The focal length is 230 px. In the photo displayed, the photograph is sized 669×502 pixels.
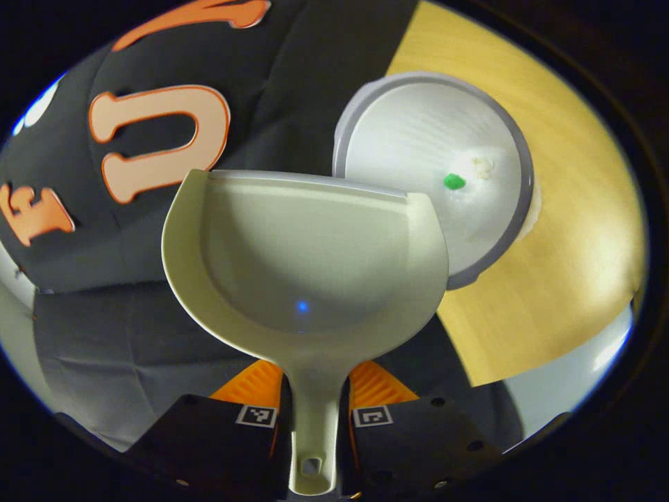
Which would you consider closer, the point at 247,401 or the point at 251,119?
the point at 247,401

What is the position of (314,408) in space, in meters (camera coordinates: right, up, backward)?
(-0.007, -0.086, -0.082)

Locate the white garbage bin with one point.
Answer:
[400, 132]

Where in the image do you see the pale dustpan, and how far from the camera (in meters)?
[304,250], 0.156 meters

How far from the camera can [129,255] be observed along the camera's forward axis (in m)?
0.429

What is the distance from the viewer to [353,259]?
161mm

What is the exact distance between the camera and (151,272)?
52.3 cm

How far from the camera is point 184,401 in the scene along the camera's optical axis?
2.09 inches

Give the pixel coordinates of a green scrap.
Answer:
(453, 180)

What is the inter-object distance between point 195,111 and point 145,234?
1.221ft

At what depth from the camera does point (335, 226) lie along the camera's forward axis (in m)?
0.160

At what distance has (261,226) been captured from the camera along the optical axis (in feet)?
0.499

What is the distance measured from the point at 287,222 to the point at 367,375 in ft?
0.404

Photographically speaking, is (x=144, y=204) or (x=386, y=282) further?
(x=144, y=204)

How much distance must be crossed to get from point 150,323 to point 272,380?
948 millimetres

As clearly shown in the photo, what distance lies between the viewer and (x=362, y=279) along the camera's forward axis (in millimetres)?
160

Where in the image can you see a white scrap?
(481, 166)

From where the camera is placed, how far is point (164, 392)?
509mm

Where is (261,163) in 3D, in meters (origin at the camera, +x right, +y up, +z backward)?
(-0.157, 0.224, -0.443)

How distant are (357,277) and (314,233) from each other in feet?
0.156
